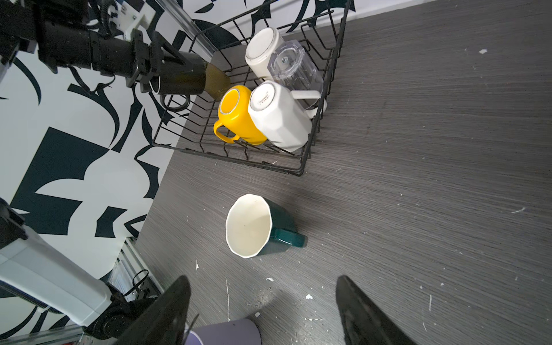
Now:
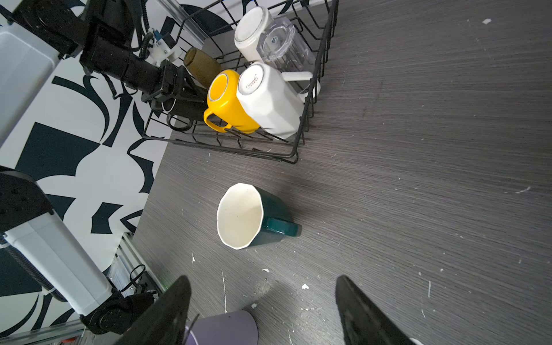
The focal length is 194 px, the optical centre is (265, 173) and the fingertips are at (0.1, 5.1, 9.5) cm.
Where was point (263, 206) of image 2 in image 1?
[271, 217]
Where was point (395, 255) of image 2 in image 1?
[397, 268]
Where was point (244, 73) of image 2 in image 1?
[256, 90]
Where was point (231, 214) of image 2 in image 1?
[239, 223]
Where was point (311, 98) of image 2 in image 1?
[319, 116]
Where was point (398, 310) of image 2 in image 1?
[399, 322]
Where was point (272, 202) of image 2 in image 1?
[279, 212]
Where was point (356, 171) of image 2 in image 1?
[360, 185]
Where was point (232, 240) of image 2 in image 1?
[240, 249]
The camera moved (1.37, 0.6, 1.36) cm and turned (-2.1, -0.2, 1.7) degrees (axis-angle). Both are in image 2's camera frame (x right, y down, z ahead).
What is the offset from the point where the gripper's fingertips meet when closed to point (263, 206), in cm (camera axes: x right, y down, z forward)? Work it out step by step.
In image 1: (271, 217)
Lens distortion: small
With the camera's turn undone = (271, 217) rotated by (2.1, 0.2, -1.7) degrees = (273, 209)
Parallax in x = 273 - 263 = 10 px
Pixels from centre = 273 - 265 = 8 px
Depth = (focal length * move right - pixels from centre * move ahead) / parallax = (194 * 1.37 - 8 * 1.36) / 10 = (265.78 - 10.88) / 10 = 254.9 / 10 = 25.5 cm
Right of the camera ~ -0.3 cm
Down from the camera ~ 4.0 cm
From the fingertips = (right, down, depth) - fingertips = (-0.3, 4.0, 25.5) - (0.1, 5.1, 9.5) = (-0.4, -1.1, 16.0) cm
If I closed now, would that point be between the fingertips? no
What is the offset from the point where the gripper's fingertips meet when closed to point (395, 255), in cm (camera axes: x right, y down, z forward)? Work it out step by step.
In image 1: (397, 268)
Lens distortion: small
With the camera's turn undone = (397, 268) rotated by (2.1, 0.2, -1.7) degrees = (398, 256)
Parallax in x = 398 - 395 = 3 px, too small to triangulate
Estimated depth ~ 24.9 cm
Right of the camera ~ 16.7 cm
Down from the camera ~ 9.8 cm
From the fingertips = (right, down, depth) - fingertips = (16.7, 9.8, 24.9) - (0.1, 5.1, 9.5) = (16.6, 4.7, 15.4) cm
If I closed now, would that point be between the fingertips? no
